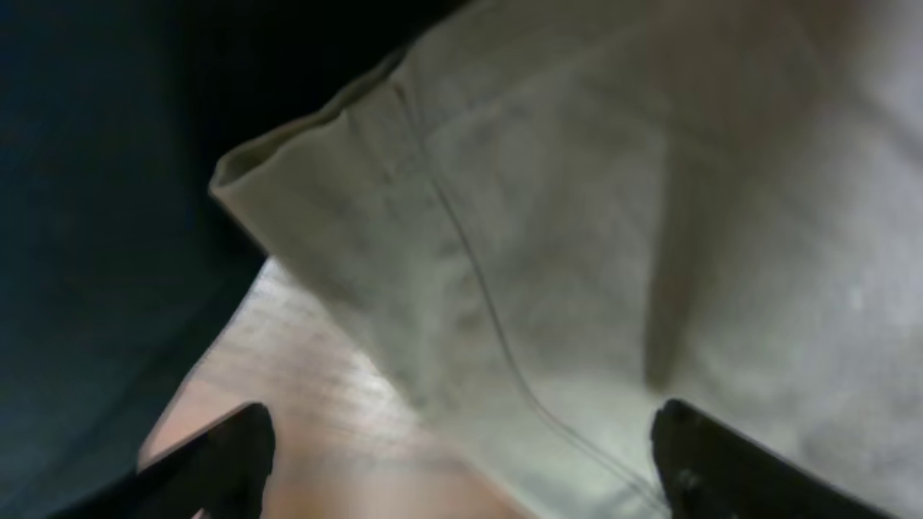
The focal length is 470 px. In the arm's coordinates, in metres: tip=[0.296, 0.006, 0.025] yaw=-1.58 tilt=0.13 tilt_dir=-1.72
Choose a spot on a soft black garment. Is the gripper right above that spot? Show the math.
Soft black garment: pixel (146, 81)
Going straight down, the gripper lands at: (446, 327)
Gap right in the picture ≈ -0.055 m
Gap up in the picture ≈ 0.064 m
Picture right, in the arm's axes = (cos(yaw), sin(yaw)) = (cos(-1.58), sin(-1.58)) = (-0.009, -1.000)
Picture up, in the arm's axes = (-sin(yaw), cos(yaw)) = (1.000, -0.009)
Move = gap right · picture right + gap up · picture up = -0.055 · (-0.009, -1.000) + 0.064 · (1.000, -0.009) = (0.064, 0.054) m
New position = tip + move = (0.296, 0.006) + (0.064, 0.054) = (0.360, 0.060) m
Length of the move = √(0.064² + 0.054²) = 0.084 m
Lined up (within 0.02 m)? 0.084 ≥ 0.02, so no
